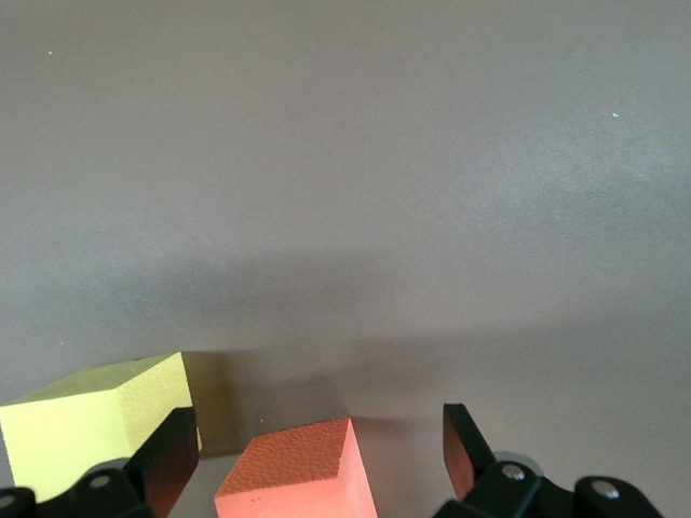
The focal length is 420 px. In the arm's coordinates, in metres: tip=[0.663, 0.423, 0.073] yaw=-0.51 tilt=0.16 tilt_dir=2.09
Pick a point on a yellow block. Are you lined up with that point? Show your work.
Yellow block: pixel (92, 418)
Going straight down, the gripper lands at: (345, 360)
Error right in the picture ≈ -0.108 m
Error up in the picture ≈ -0.012 m
Picture right, in the arm's axes = (cos(yaw), sin(yaw)) = (cos(-0.51), sin(-0.51)) = (0.873, -0.488)
Picture up, in the arm's axes = (-sin(yaw), cos(yaw)) = (0.488, 0.873)
Move = error right · picture right + error up · picture up = -0.108 · (0.873, -0.488) + (-0.012) · (0.488, 0.873) = (-0.100, 0.042) m
Goal = tip + move = (0.663, 0.423) + (-0.100, 0.042) = (0.563, 0.465) m
Length of the move = √((-0.100)² + 0.042²) = 0.108 m
Lined up (within 0.02 m)? 0.108 ≥ 0.02, so no
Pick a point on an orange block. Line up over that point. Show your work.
Orange block: pixel (303, 472)
Going straight down, the gripper lands at: (345, 360)
Error right in the picture ≈ -0.014 m
Error up in the picture ≈ -0.041 m
Picture right, in the arm's axes = (cos(yaw), sin(yaw)) = (cos(-0.51), sin(-0.51)) = (0.873, -0.488)
Picture up, in the arm's axes = (-sin(yaw), cos(yaw)) = (0.488, 0.873)
Move = error right · picture right + error up · picture up = -0.014 · (0.873, -0.488) + (-0.041) · (0.488, 0.873) = (-0.032, -0.029) m
Goal = tip + move = (0.663, 0.423) + (-0.032, -0.029) = (0.631, 0.394) m
Length of the move = √((-0.032)² + (-0.029)²) = 0.043 m
Lined up to begin with (within 0.02 m)? 0.043 ≥ 0.02, so no
